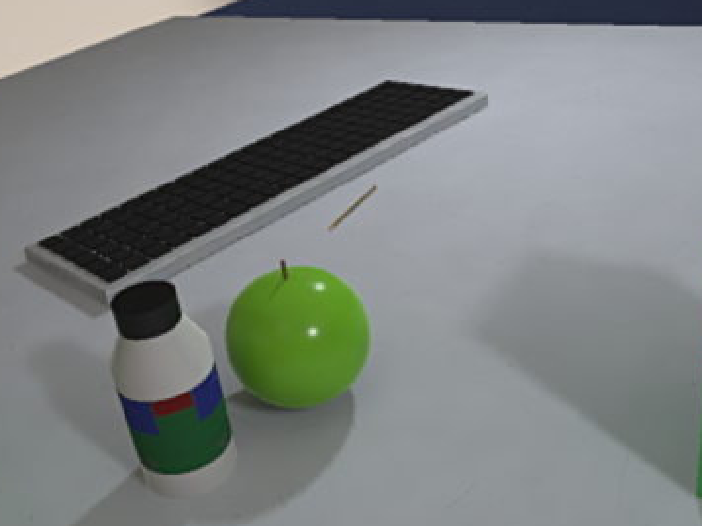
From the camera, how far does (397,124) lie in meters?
0.75

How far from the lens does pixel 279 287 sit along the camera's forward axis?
1.336ft

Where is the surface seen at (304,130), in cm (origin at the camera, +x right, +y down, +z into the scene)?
(-4.4, -12.5, 76.9)

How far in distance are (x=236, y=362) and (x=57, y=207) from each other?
40.0 cm

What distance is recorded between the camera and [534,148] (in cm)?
69.9

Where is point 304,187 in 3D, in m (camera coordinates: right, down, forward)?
(-0.038, -0.061, 0.658)

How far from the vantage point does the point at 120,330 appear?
0.35 m

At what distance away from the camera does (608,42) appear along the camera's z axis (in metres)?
0.94

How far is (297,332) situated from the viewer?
0.39 m

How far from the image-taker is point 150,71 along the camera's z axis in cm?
113.3

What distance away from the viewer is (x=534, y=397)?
419 mm
